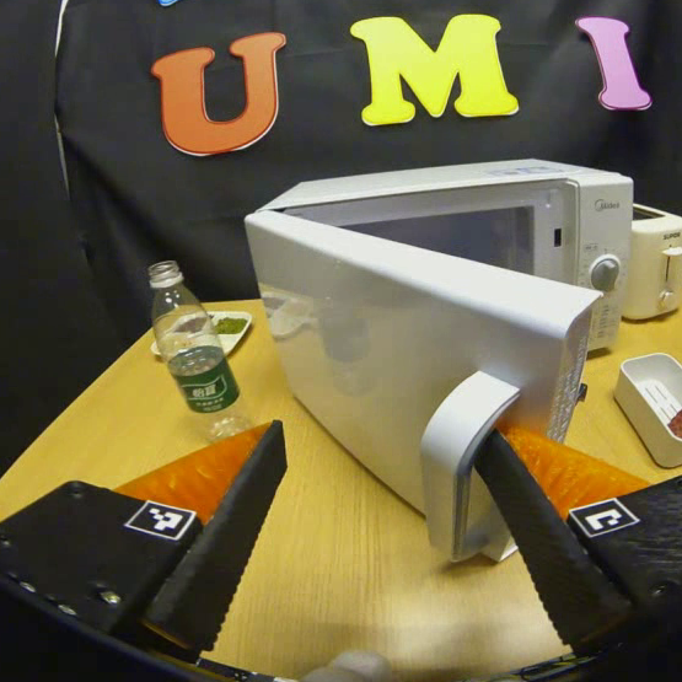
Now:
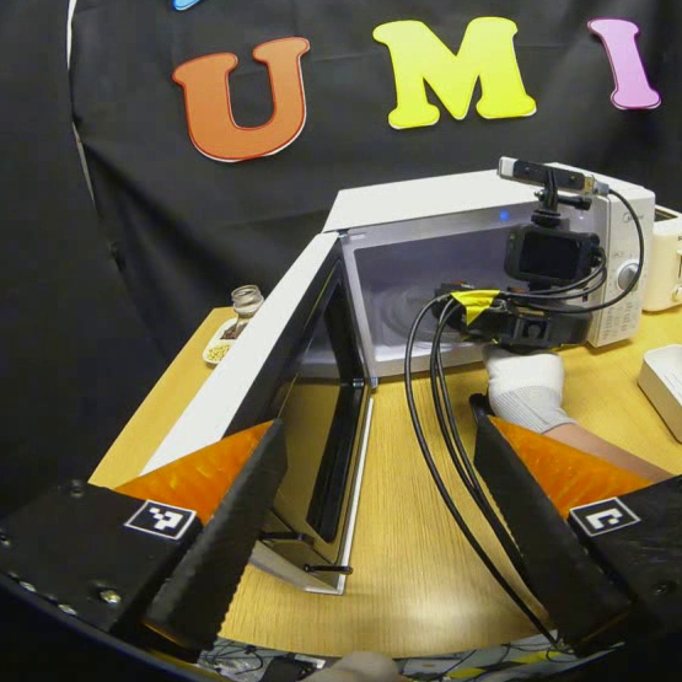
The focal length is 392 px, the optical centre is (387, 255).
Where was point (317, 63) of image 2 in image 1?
[292, 58]
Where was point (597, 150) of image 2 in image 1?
[583, 152]
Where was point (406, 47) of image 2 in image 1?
[383, 43]
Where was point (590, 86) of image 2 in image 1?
[577, 86]
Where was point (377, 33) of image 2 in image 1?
[355, 29]
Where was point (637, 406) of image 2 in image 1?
[611, 423]
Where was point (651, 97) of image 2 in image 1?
[642, 98]
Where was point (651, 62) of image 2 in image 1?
[642, 62]
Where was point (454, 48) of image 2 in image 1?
[433, 45]
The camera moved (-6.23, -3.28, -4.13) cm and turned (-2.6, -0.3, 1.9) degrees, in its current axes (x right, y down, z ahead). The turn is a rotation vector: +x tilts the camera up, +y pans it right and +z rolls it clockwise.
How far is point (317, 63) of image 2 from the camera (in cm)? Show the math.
In image 1: (292, 58)
Lens distortion: too large to triangulate
Depth by eye ≈ 73.2 cm
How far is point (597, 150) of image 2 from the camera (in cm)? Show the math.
In image 1: (583, 152)
Lens distortion: too large to triangulate
Depth by eye ≈ 81.7 cm
